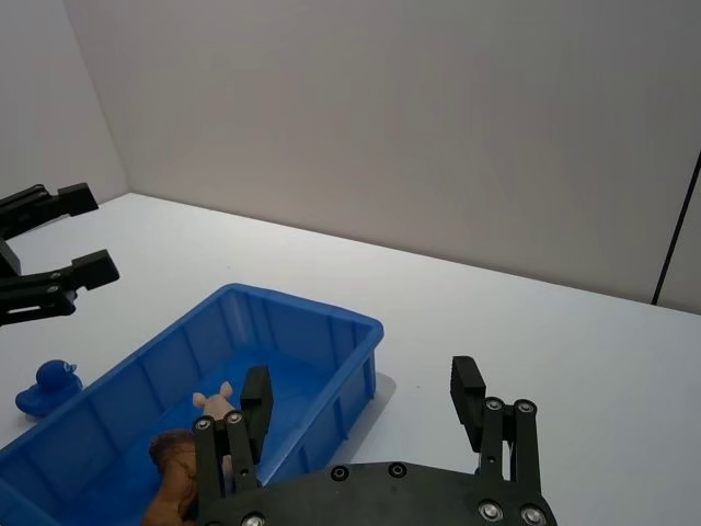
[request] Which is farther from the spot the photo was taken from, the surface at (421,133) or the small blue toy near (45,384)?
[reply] That's the surface at (421,133).
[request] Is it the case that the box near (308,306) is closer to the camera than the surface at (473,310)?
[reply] Yes
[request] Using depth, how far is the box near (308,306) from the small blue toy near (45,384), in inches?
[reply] Around 10.0in, point to point.
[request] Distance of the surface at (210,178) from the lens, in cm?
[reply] I'd estimate 75.7cm.
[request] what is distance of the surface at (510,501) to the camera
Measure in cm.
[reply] The depth is 9.8cm.
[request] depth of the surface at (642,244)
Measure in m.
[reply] Estimated at 0.433m.
